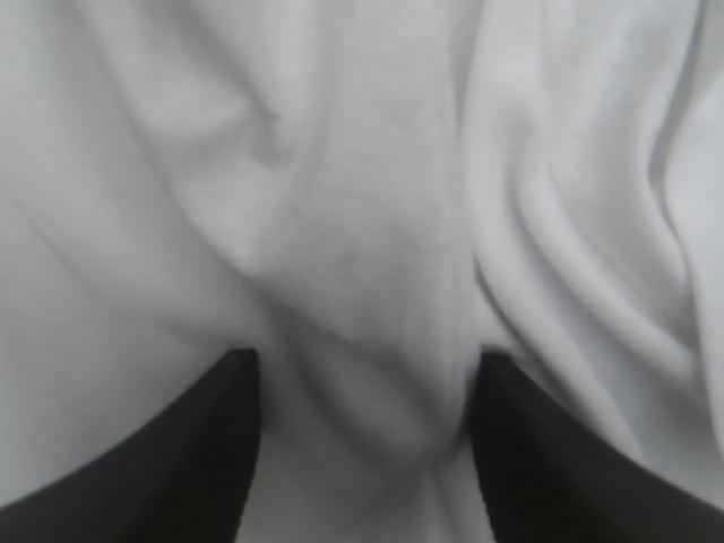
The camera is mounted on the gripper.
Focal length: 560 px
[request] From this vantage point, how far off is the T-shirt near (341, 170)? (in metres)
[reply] roughly 0.105m
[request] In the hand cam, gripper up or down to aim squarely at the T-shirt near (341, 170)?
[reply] up
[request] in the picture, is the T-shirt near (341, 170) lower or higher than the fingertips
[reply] higher
